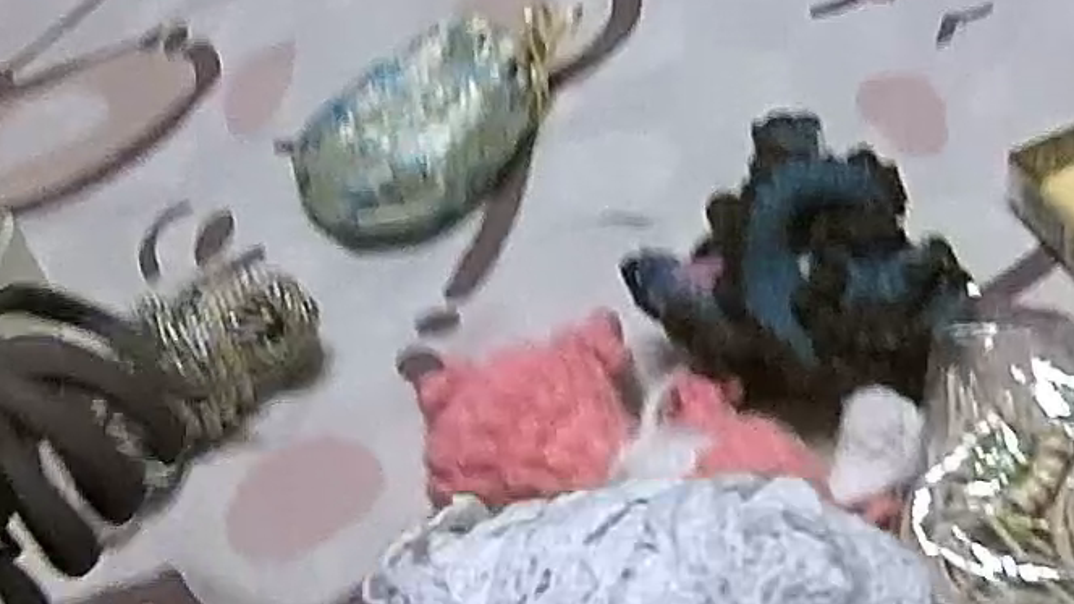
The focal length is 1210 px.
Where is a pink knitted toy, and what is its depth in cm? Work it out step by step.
Location: (521, 425)
Opposite edges: (426, 435), (624, 393)
Apparent size = √((624 - 426)² + (435 - 393)²) = 202 px
Real size ≈ 5.1 cm
Depth = focal length · real size / apparent size = 1210 · 5.1 / 202 = 30.5 cm
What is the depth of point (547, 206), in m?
0.39
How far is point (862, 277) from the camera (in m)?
0.31
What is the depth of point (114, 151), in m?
0.46
